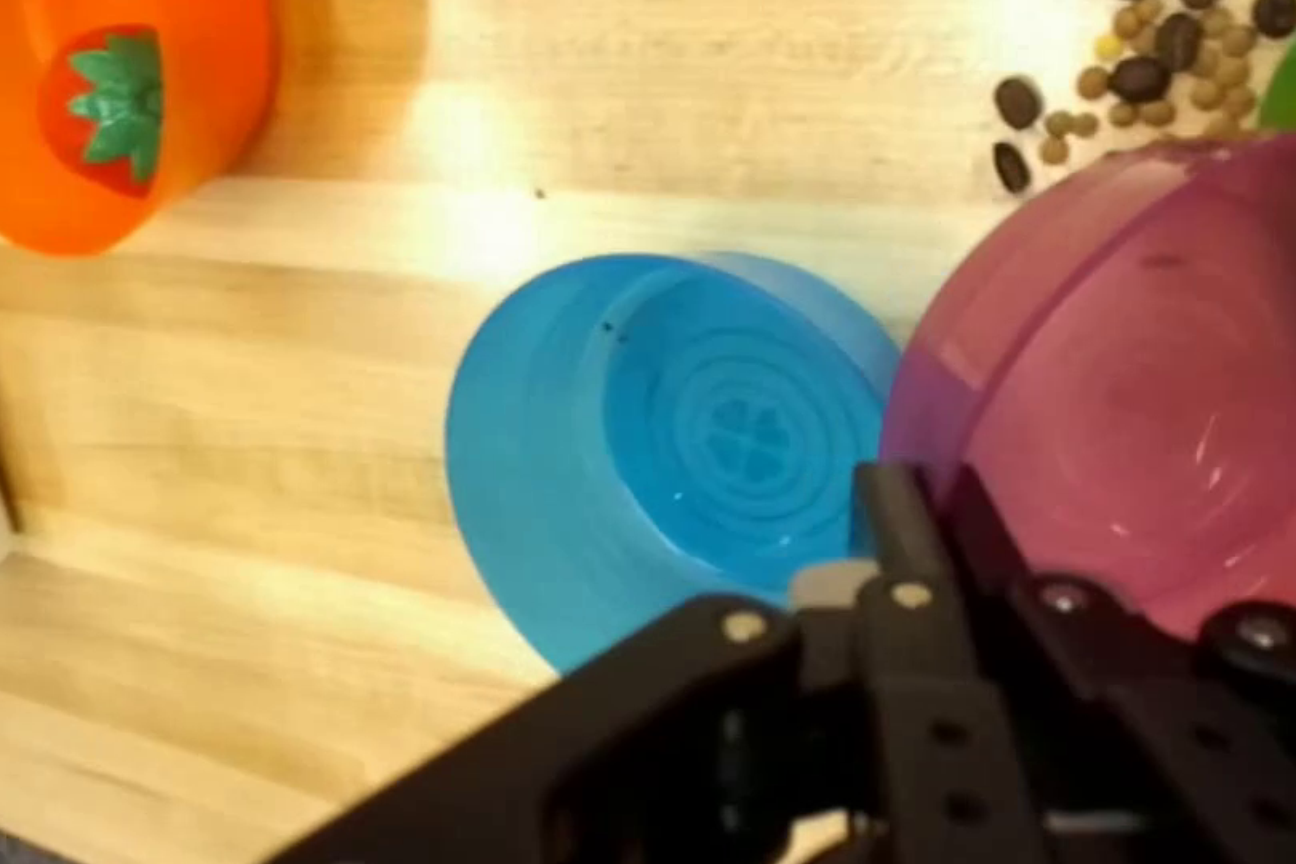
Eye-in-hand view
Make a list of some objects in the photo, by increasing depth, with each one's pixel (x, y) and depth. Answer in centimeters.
1. dark brown bean: [1180, 37], 21.6 cm
2. dark brown bean: [1138, 80], 22.2 cm
3. dark brown bean: [1018, 101], 23.3 cm
4. toy strawberry: [101, 96], 29.2 cm
5. blue bowl: [631, 437], 30.4 cm

